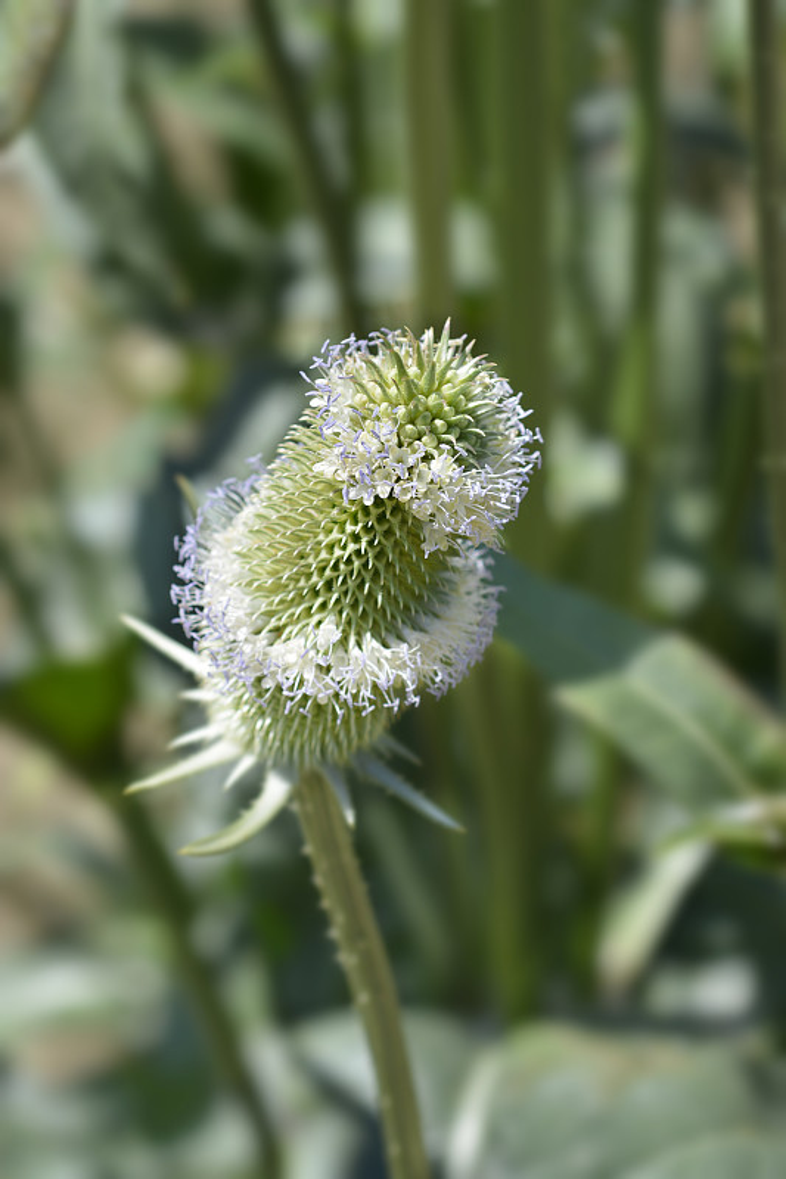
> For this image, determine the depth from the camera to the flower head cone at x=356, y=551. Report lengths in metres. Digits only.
0.267
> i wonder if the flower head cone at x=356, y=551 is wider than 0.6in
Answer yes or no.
yes
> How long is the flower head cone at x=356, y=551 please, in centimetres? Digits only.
6.2
